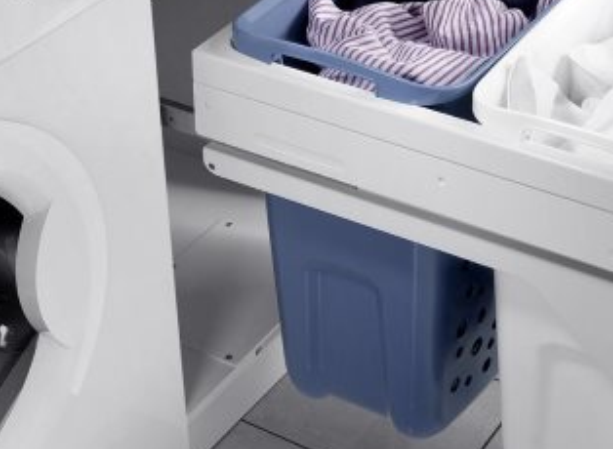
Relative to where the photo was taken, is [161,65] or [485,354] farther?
[161,65]

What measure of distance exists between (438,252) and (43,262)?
1.37 ft

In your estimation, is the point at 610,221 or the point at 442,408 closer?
the point at 610,221

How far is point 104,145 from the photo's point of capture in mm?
1586

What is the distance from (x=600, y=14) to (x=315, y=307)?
1.52ft

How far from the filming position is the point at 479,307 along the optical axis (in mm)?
1826

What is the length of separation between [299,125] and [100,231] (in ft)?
0.73

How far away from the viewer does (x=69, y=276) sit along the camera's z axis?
1.58 meters

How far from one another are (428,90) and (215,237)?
83 cm

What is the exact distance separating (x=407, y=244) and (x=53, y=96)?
43cm

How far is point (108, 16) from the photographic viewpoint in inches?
60.3

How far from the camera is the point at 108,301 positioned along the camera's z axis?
1.67 meters

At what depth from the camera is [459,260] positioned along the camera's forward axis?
5.69 feet

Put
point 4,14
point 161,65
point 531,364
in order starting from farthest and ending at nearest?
point 161,65 → point 531,364 → point 4,14

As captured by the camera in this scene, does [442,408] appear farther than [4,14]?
Yes

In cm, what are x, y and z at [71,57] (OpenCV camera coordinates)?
(-22, -15, 150)

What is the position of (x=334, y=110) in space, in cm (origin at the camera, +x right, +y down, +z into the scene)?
(3, -11, 156)

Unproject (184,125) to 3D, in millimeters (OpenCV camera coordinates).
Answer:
(-182, -147, 2417)

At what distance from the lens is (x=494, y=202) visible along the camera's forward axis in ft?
4.94

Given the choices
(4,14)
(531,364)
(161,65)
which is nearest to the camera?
(4,14)

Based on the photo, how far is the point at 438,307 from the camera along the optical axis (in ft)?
5.72

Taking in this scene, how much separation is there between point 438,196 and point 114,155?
33 centimetres

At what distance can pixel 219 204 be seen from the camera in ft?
7.87
